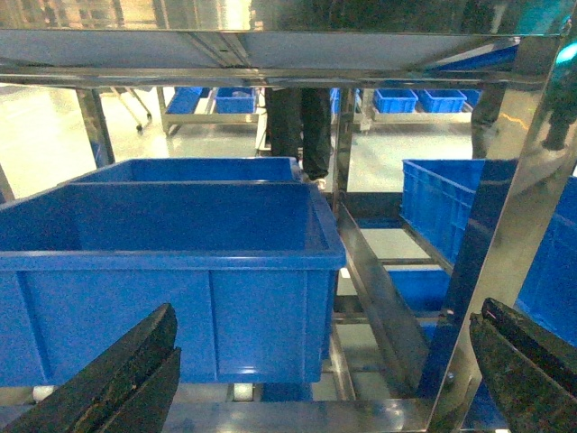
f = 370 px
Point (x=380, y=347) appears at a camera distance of 20 inches.
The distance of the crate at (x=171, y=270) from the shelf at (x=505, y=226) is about 12 inches.
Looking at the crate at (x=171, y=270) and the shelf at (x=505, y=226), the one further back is the crate.
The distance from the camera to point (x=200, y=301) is 15 inches.
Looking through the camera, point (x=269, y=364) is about 16 inches away.
